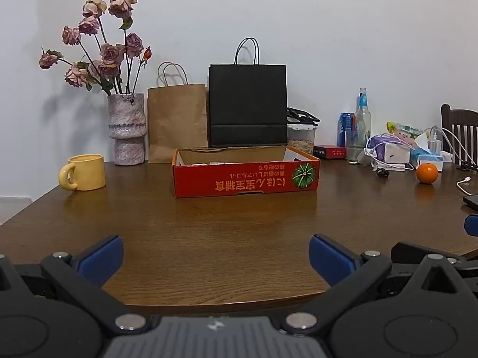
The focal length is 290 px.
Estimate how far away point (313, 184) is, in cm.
64.3
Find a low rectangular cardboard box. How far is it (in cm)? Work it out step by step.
Location: (232, 170)
Endpoints: (173, 173), (318, 166)
Span in the image = √((318 − 173)² + (173 − 166)²) = 145 px
Physical span ≈ 32.2 cm
Depth = focal length × physical span / span in the image = 290 × 32.2 / 145 = 64.4 cm
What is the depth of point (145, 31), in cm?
96.6
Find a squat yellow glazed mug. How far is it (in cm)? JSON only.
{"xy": [85, 170], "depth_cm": 66.2}
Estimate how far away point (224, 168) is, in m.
0.61
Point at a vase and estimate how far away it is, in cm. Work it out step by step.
Location: (126, 109)
Endpoints: (109, 130), (146, 129)
Span in the image = √((146 − 109)² + (130 − 129)²) = 37 px
Physical span ≈ 12.4 cm
Depth = focal length × physical span / span in the image = 290 × 12.4 / 37 = 97.2 cm
